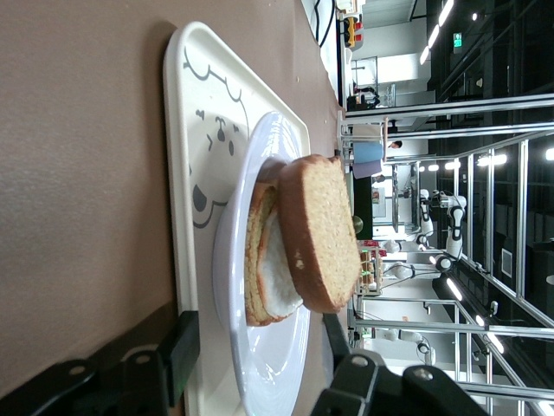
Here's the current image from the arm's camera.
Q: What depth would a depth sensor at the camera report for point (164, 392)?
A: 0.093 metres
Q: What depth would a depth sensor at the camera report for point (177, 288)?
A: 0.171 metres
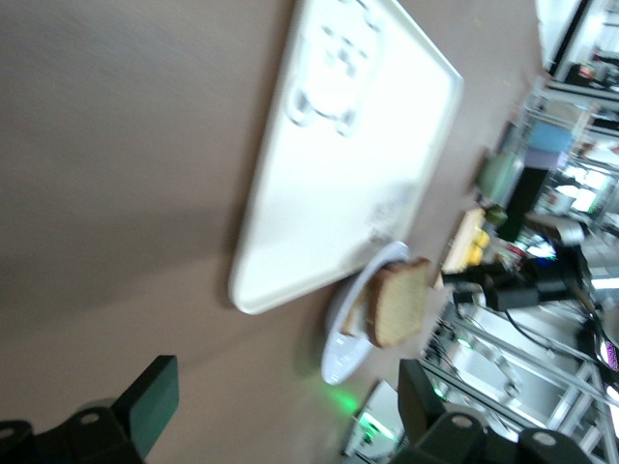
Q: What depth would a depth sensor at the camera report for point (214, 362)?
A: 0.317 metres
Q: What depth would a depth sensor at the camera report for point (261, 54)?
A: 0.226 metres
